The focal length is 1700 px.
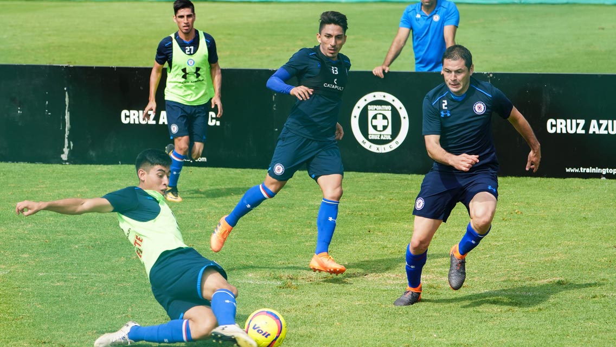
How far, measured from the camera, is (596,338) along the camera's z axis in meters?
11.9

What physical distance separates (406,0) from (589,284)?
53.3 m

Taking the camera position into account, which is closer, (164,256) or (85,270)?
(164,256)

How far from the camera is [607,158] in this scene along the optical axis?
23969mm

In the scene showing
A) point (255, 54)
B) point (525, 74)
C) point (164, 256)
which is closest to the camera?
point (164, 256)

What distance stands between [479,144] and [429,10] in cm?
1066

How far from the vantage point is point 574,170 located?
24.3m

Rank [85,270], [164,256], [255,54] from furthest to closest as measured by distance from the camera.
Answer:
[255,54] → [85,270] → [164,256]

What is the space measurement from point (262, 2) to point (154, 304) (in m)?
58.3

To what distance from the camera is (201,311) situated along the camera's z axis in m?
11.4

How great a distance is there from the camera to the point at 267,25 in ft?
202

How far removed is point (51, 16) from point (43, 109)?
4115cm

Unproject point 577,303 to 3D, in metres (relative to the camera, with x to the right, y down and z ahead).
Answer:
(2.16, 1.04, 13.62)

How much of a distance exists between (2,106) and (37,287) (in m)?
13.2

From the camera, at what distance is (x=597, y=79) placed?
78.5 feet

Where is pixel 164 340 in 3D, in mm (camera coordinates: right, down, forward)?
(-947, 1099, 11211)

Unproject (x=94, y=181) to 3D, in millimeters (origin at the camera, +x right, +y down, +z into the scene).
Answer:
(-3124, 111, 24797)

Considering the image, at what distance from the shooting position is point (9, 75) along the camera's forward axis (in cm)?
2741

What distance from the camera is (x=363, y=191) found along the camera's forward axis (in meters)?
23.5

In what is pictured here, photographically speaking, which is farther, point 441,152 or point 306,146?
point 306,146

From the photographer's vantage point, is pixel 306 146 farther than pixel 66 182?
No

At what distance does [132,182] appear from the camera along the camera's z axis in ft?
81.0

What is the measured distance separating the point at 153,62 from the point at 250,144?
22181 mm
